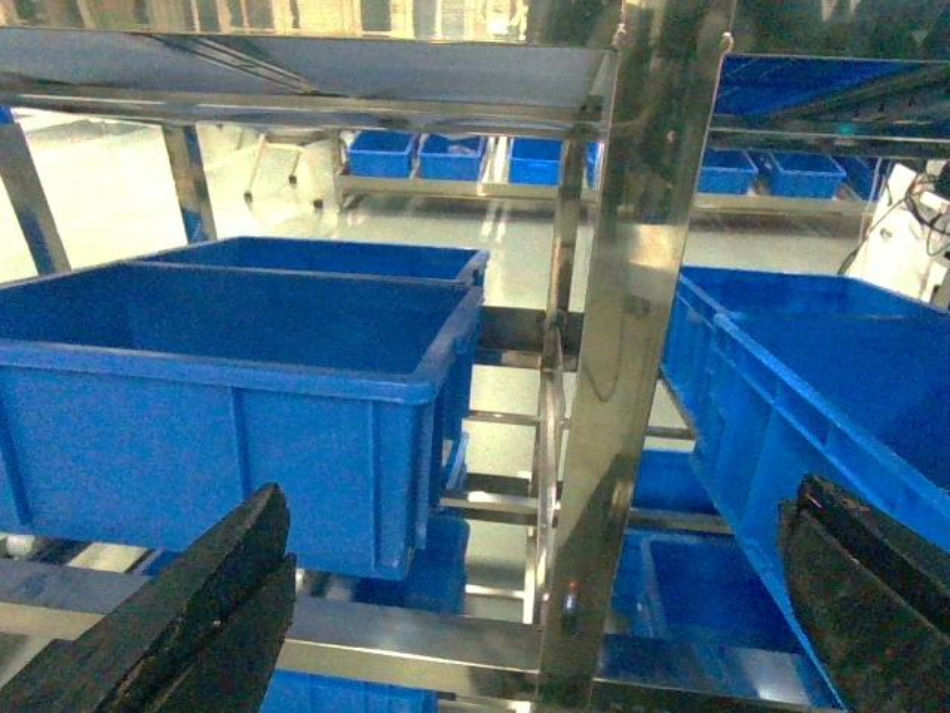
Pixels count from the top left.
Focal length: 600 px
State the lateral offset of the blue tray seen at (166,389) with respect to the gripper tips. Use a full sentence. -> The lateral move that lines the hand up with the blue tray seen at (166,389) is 23.2 cm to the left.
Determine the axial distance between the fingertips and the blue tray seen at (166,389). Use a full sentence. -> In the gripper's forward direction, the gap from the tips to the blue tray seen at (166,389) measures 28.1 cm.
